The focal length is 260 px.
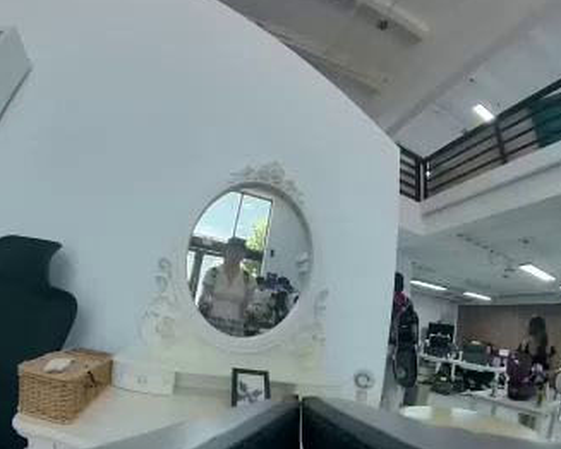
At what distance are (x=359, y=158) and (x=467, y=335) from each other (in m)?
6.019

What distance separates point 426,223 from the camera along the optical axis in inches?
127.64

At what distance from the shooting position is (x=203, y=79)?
111.0cm

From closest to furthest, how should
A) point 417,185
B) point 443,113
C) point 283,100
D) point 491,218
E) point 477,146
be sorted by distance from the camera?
point 283,100 < point 491,218 < point 477,146 < point 417,185 < point 443,113

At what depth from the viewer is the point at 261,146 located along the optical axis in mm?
1080

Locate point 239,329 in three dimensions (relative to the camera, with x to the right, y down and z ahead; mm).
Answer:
(-152, 376, 874)

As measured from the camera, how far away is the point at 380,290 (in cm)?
108.1

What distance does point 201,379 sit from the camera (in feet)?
2.253

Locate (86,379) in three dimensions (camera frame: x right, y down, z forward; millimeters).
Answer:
(-438, 324, 437)

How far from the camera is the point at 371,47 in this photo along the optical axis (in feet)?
14.154

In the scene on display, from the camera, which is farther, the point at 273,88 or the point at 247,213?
the point at 273,88

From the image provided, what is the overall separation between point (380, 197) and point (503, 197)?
6.812ft

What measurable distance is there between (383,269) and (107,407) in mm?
1128

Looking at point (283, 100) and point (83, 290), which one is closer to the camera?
point (83, 290)

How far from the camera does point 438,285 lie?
4.918m

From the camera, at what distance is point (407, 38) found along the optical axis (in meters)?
4.015

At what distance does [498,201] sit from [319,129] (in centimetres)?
234.6

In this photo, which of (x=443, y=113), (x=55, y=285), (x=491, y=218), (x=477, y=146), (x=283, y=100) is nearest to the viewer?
(x=55, y=285)

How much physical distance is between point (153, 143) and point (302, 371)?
3.425ft

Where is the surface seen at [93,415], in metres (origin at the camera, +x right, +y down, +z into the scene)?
(-0.412, 0.388, 0.396)

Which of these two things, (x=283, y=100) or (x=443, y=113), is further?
(x=443, y=113)

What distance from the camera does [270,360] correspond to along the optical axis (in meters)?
0.839

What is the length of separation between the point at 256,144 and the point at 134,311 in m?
0.784
